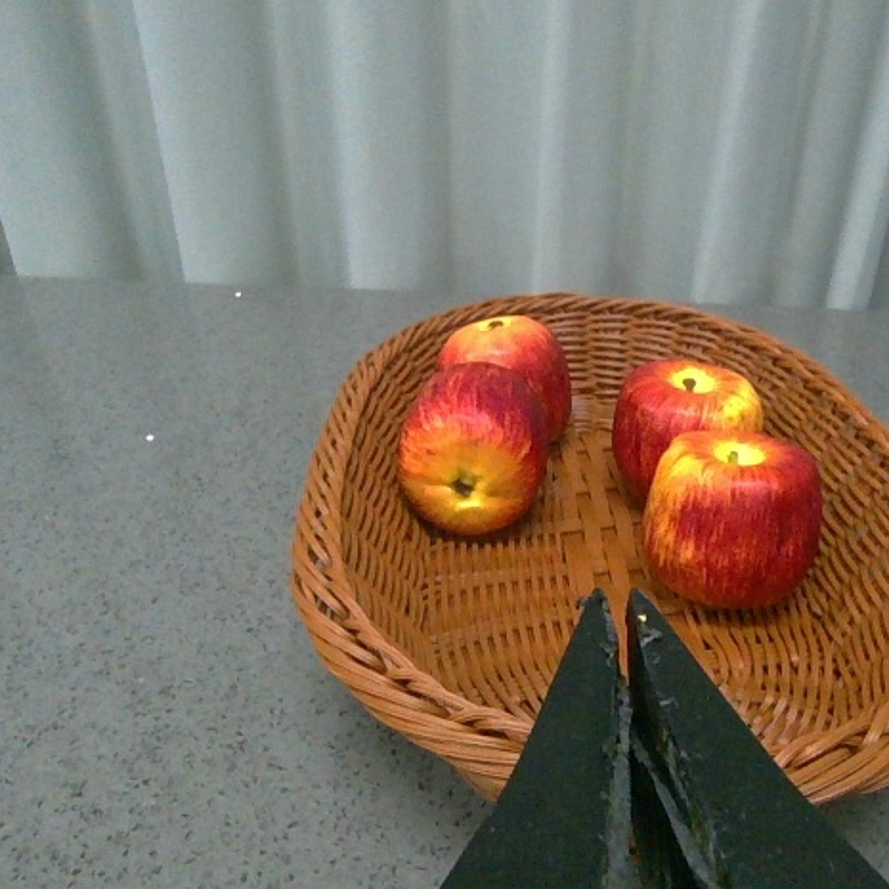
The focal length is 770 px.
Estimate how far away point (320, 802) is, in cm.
24.0
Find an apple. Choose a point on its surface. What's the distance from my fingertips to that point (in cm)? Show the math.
Where the fingertips would meet: at (600, 602), depth: about 10.2 cm
Apple: at (735, 498), depth: about 27.1 cm
Forward = object depth - fingertip depth = 27.1 - 10.2 = 16.9 cm
Right of the fingertips: about 6.3 cm
Down from the fingertips: about -0.1 cm
Straight-line distance = sqrt(forward^2 + right^2 + down^2) = sqrt(16.9^2 + 6.3^2 + (-0.1)^2) = 18.0 cm
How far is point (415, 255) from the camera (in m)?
0.672
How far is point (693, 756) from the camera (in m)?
0.068
